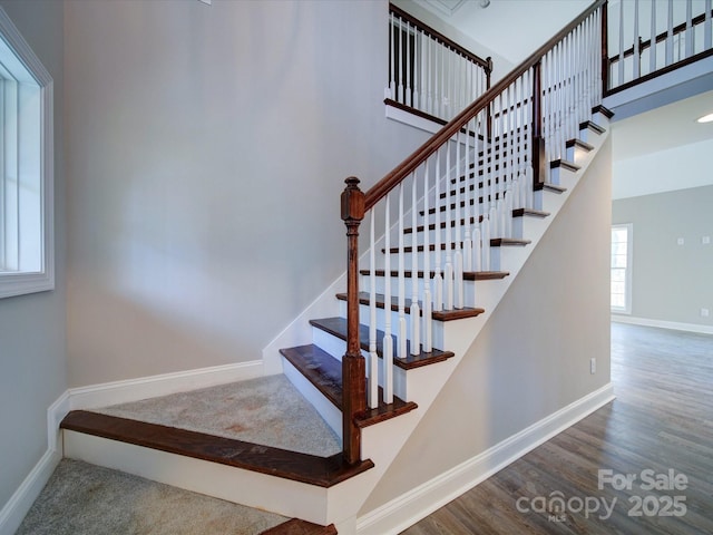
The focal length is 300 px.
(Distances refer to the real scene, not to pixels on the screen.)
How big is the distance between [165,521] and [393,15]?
13.1ft

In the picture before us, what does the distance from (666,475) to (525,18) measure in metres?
5.50

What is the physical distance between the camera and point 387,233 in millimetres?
1316

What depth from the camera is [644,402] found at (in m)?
2.53

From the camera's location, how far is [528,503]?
149 centimetres

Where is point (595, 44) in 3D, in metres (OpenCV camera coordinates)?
(2.09, -1.95, 2.60)

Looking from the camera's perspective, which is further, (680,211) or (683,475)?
(680,211)

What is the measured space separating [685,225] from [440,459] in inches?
268

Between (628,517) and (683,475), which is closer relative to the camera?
(628,517)

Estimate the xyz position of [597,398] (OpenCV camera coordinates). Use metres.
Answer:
(2.01, 1.09, 2.48)

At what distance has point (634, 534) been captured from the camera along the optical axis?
1.33 meters

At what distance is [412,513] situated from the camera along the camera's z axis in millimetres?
1394

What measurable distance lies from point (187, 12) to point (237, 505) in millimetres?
2752

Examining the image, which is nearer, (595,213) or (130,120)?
(130,120)

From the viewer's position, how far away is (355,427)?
3.90ft

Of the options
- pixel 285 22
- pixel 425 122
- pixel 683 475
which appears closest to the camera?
pixel 683 475

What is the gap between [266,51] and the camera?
2.15 m

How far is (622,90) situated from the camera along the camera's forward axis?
2.45m

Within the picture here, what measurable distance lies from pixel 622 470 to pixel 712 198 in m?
5.95

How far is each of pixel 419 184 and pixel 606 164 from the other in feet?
5.17

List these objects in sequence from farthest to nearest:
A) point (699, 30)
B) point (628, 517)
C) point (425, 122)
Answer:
point (699, 30) → point (425, 122) → point (628, 517)

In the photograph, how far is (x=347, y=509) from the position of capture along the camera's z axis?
3.86 feet

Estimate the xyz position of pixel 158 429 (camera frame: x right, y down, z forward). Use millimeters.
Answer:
(-937, 768, 1410)
